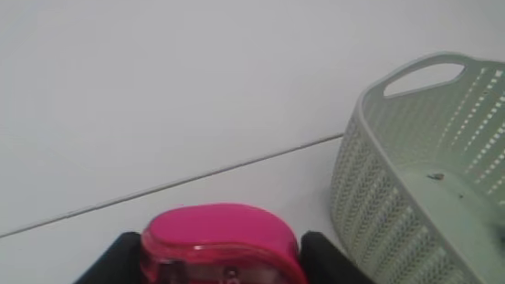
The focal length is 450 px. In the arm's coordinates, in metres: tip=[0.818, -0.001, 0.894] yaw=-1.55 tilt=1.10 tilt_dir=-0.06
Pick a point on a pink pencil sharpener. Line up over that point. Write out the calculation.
Pink pencil sharpener: pixel (222, 276)
Going straight down, the gripper lands at: (221, 265)
Offset right in the image ≈ -0.002 m
Offset up in the image ≈ -0.011 m
Image right, in the arm's axes = (cos(yaw), sin(yaw)) = (cos(-1.55), sin(-1.55)) = (0.021, -1.000)
Image up, in the arm's axes = (-sin(yaw), cos(yaw)) = (1.000, 0.021)
Move = offset right × image right + offset up × image up = -0.002 × (0.021, -1.000) + (-0.011) × (1.000, 0.021) = (-0.011, 0.002) m
Goal = tip + move = (0.818, -0.001) + (-0.011, 0.002) = (0.807, 0.001) m
Length of the move = √((-0.011)² + 0.002²) = 0.011 m
Lined up to begin with (within 0.02 m)? 0.011 < 0.02, so yes
